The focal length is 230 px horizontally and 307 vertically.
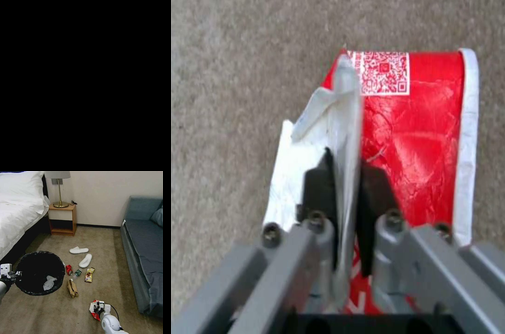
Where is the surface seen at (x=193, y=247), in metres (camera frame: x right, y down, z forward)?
(-0.089, 0.038, 0.131)

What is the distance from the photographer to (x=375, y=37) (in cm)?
14.1

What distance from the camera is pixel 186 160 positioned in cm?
14.3

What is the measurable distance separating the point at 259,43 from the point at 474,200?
149mm

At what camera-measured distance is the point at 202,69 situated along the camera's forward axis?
155 mm

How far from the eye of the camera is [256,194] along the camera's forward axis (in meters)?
0.132

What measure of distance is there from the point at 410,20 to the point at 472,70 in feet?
0.139

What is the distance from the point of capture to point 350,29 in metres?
0.145

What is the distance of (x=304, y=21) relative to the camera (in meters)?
0.151

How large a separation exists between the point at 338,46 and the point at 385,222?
0.306ft

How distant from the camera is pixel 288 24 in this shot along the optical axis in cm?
15.2

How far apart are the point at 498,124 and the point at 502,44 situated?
35 mm

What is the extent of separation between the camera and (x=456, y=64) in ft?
0.424

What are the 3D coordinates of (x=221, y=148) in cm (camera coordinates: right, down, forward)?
(-7.6, -0.9, 14.1)

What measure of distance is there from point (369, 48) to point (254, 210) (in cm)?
10.2

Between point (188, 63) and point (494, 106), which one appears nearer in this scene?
point (494, 106)

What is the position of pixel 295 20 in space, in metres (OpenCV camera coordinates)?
(-0.029, -0.075, 0.152)

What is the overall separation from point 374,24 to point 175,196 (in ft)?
0.504

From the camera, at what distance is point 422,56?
0.134 meters
